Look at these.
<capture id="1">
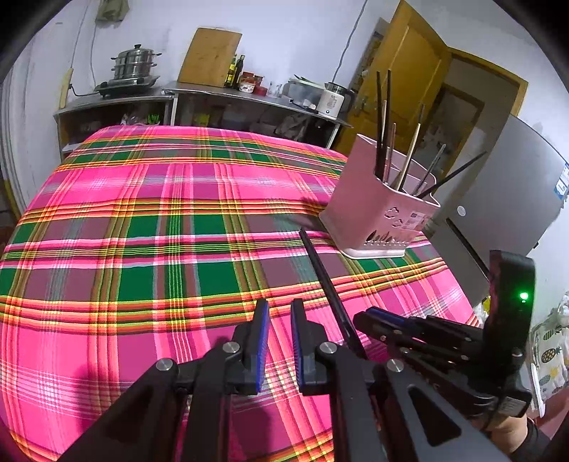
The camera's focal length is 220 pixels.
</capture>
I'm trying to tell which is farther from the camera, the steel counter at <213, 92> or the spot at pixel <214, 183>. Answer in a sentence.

Between the steel counter at <213, 92> and the spot at pixel <214, 183>, the greater distance from the camera belongs to the steel counter at <213, 92>.

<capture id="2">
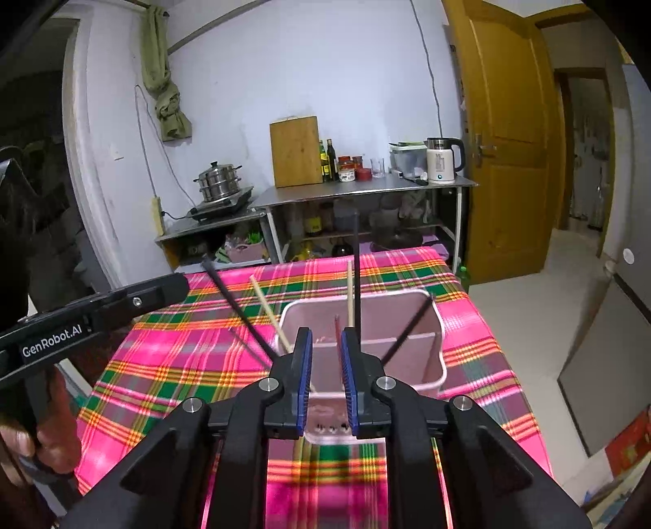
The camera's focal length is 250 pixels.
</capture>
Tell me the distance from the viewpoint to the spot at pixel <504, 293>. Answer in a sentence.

The depth of the spot at pixel <504, 293> is 136.1 cm.

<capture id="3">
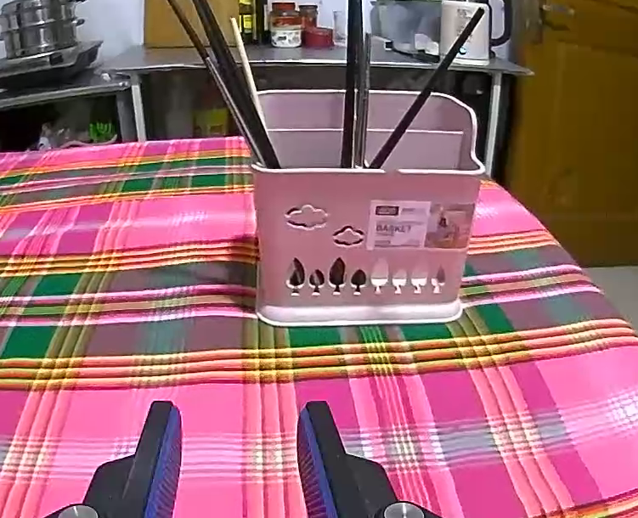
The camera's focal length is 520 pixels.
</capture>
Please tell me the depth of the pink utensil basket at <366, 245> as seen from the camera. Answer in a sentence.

The z-distance from the camera to the pink utensil basket at <366, 245> is 33.3 cm.

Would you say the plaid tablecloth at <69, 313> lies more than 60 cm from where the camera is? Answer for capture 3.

no

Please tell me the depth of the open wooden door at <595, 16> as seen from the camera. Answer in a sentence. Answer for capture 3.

The distance from the camera to the open wooden door at <595, 16> is 138.5 cm.

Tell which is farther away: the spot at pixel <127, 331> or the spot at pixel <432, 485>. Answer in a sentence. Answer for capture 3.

For the spot at pixel <127, 331> versus the spot at pixel <432, 485>, the deeper object is the spot at pixel <127, 331>.

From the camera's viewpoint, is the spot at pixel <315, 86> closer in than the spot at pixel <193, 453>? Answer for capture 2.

no

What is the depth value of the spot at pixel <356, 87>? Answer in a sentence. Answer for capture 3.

The photo places the spot at pixel <356, 87> at a depth of 28.5 cm.

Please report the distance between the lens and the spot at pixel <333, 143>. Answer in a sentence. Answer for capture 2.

The z-distance from the camera to the spot at pixel <333, 143> is 144.1 cm.

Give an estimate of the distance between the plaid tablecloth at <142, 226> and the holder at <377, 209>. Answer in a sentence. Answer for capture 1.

The Euclidean distance from the plaid tablecloth at <142, 226> to the holder at <377, 209> measures 26.9 cm.

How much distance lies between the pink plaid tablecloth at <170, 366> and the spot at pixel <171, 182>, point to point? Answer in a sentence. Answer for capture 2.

The spot at pixel <171, 182> lies at a distance from the pink plaid tablecloth at <170, 366> of about 148.4 cm.

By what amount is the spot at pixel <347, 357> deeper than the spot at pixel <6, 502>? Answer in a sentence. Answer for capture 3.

The spot at pixel <347, 357> sits deeper in the scene than the spot at pixel <6, 502>, by 11.5 cm.

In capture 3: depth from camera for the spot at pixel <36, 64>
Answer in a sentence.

The camera's distance to the spot at pixel <36, 64> comes out to 122.0 cm.

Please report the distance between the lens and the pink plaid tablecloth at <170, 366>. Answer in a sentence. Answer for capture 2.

From the lens, the pink plaid tablecloth at <170, 366> is about 37.1 cm away.

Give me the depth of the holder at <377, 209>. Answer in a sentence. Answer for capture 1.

In camera coordinates, the holder at <377, 209> has a depth of 23.4 cm.

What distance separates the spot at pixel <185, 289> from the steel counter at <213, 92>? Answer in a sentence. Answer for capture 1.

From the spot at pixel <185, 289> to the steel counter at <213, 92> it is 111.2 cm.

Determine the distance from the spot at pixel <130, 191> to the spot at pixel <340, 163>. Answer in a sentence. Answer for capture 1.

The distance from the spot at pixel <130, 191> to the spot at pixel <340, 163> is 53.6 cm.

